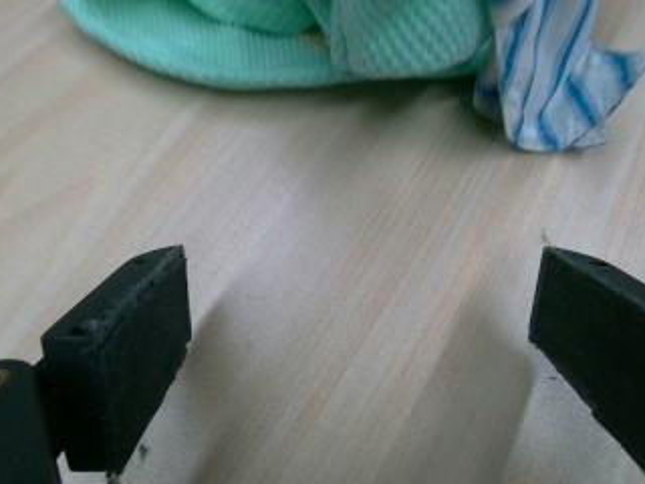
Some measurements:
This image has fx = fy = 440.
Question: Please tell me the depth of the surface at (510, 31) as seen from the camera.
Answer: Approx. 10.7 centimeters.

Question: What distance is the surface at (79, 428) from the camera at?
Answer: Approx. 6.0 centimeters.

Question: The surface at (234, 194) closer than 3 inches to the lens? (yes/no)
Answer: No.

